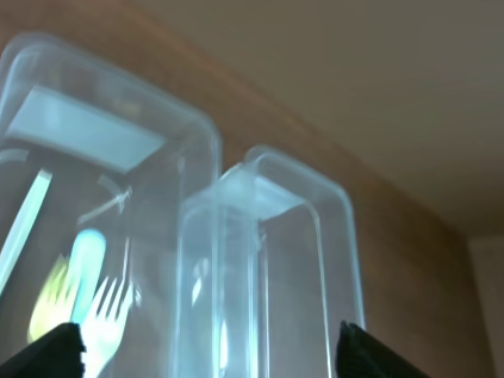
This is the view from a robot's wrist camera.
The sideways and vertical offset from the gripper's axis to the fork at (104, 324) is 3.0 in to the left and 4.9 in down.
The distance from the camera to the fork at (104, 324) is 10.8 in.
